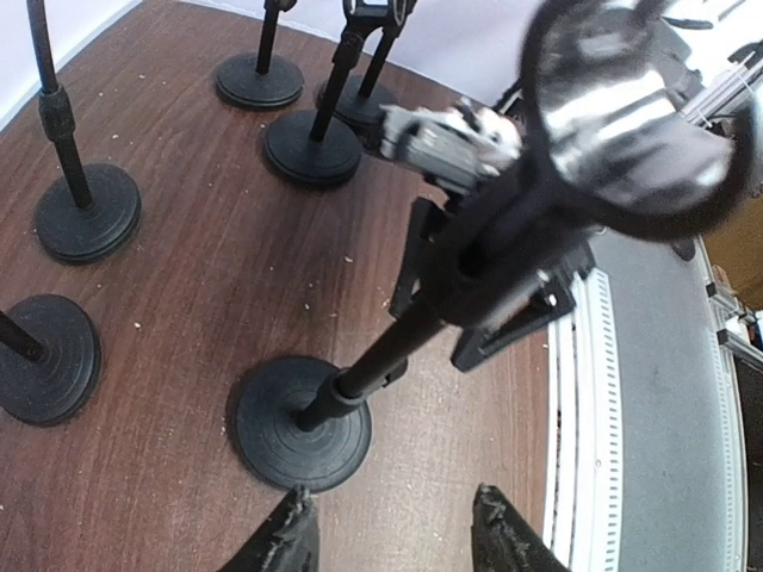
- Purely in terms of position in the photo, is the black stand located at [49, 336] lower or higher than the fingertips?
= higher
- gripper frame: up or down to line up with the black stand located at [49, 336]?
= down
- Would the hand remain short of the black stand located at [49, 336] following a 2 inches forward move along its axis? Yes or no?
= yes
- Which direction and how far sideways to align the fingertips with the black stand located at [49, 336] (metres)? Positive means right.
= -0.273
